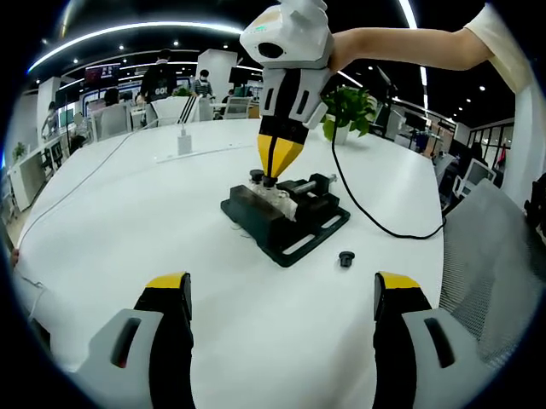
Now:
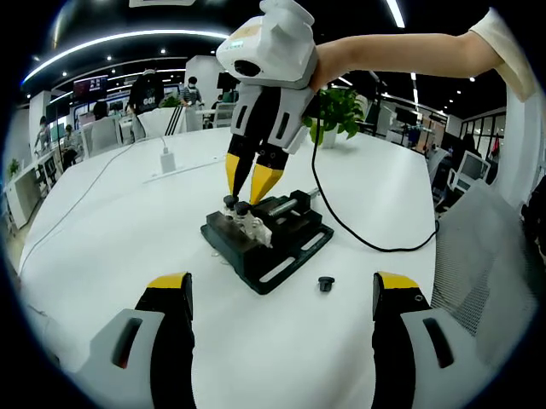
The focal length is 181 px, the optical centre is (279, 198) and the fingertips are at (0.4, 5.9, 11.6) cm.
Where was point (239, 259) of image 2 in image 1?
[264, 229]
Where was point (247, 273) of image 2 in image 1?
[270, 245]
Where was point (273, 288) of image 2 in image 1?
[295, 261]
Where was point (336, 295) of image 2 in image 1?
[355, 271]
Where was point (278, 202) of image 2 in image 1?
[297, 183]
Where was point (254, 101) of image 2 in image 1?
[279, 83]
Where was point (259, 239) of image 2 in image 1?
[284, 212]
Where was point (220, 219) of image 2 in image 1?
[244, 191]
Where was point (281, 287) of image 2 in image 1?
[302, 261]
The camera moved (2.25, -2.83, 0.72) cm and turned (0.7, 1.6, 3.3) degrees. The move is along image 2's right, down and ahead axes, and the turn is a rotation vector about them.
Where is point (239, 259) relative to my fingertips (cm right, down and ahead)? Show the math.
Same point in image 1: (264, 229)
Lens distortion: too large to triangulate
Depth ≈ 17.5 cm
Right of the camera ≈ -4.1 cm
Down from the camera ≈ 6.3 cm
From the fingertips = (right, down, depth) - fingertips = (-4.1, 6.3, 17.5) - (0.4, 5.9, 11.6) = (-4.5, 0.4, 5.9) cm
Between the fingers? no
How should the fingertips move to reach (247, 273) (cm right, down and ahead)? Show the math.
Same point in image 1: (270, 245)
Lens distortion: too large to triangulate
Depth ≈ 18.2 cm
Right of the camera ≈ -3.4 cm
Down from the camera ≈ 8.2 cm
From the fingertips = (right, down, depth) - fingertips = (-3.4, 8.2, 18.2) - (0.4, 5.9, 11.6) = (-3.8, 2.3, 6.6) cm
Between the fingers? no
